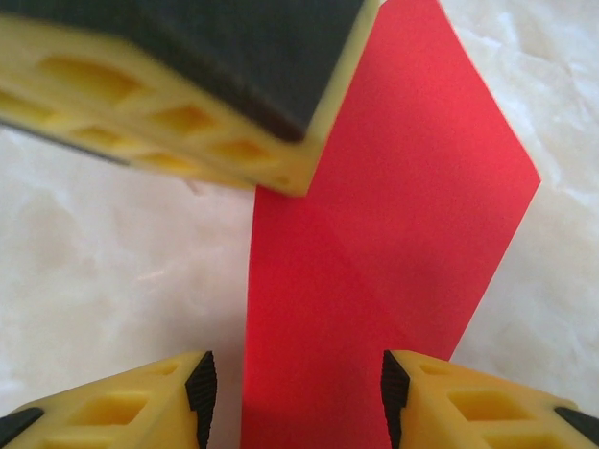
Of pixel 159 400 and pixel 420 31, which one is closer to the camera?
pixel 159 400

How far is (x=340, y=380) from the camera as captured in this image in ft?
0.392

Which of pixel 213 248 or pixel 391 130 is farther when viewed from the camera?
pixel 391 130

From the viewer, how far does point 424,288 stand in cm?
13.7

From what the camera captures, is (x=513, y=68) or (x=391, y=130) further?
(x=513, y=68)

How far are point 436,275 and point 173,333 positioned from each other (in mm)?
94

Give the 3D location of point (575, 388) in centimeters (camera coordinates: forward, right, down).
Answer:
(14.2, 10.5, 6.2)

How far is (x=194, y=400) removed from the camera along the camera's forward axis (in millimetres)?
78

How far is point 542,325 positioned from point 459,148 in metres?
0.079

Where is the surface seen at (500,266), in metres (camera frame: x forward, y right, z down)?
(0.151, 0.081, 0.017)

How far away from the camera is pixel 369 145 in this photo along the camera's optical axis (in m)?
0.147

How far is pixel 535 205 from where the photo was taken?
0.546 feet

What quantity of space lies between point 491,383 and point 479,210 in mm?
97

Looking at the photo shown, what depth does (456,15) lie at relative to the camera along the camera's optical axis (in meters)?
0.193

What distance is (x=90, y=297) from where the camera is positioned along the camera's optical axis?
0.111 meters

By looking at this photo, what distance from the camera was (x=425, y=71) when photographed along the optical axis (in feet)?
0.548

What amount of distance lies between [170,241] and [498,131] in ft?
0.493
